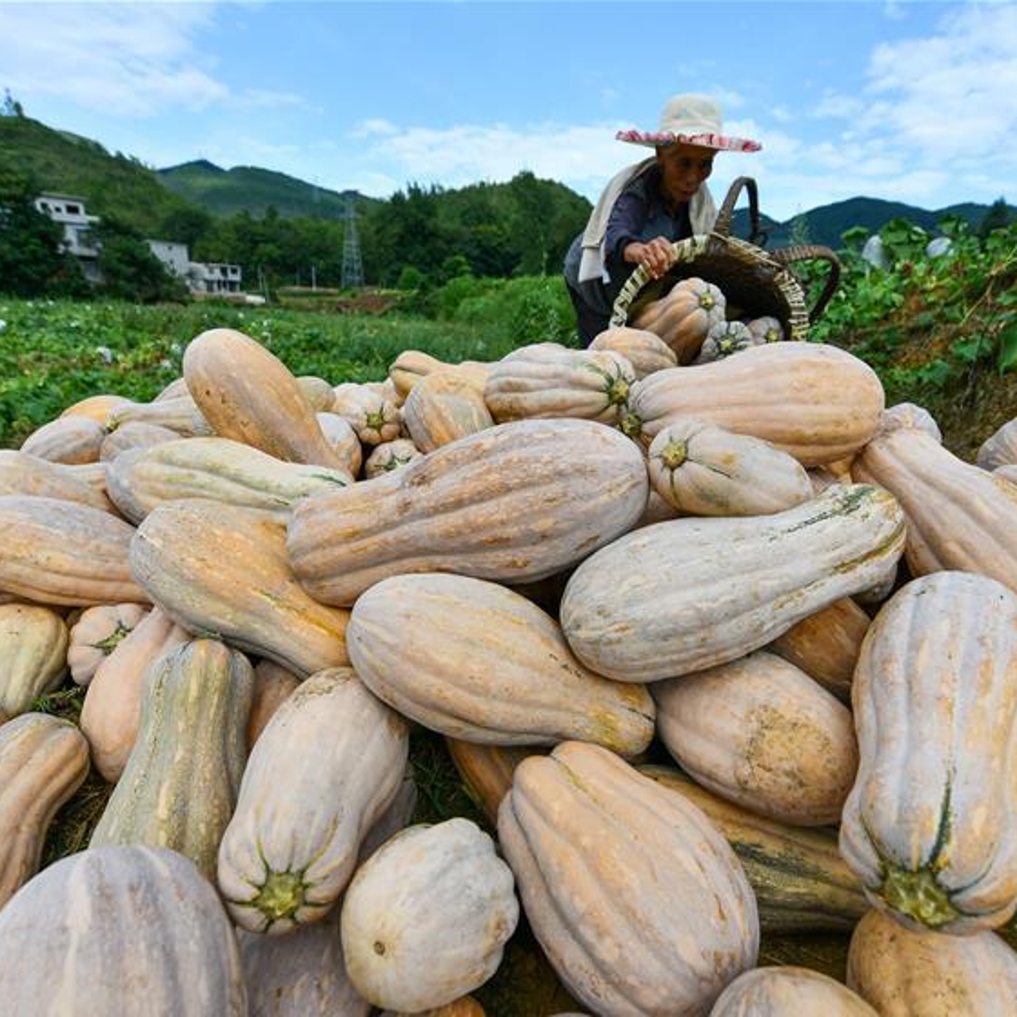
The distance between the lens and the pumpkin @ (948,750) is 91 cm.
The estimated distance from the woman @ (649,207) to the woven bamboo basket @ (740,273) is 59 cm.
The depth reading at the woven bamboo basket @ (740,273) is 197 cm.
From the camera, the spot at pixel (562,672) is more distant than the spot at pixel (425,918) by 14 cm.
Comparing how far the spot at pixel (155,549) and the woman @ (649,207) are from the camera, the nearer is the spot at pixel (155,549).
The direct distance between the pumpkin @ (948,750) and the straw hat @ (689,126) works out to 184 cm.
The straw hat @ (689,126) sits 222 cm from the camera.
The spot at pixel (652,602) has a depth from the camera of 101 cm.
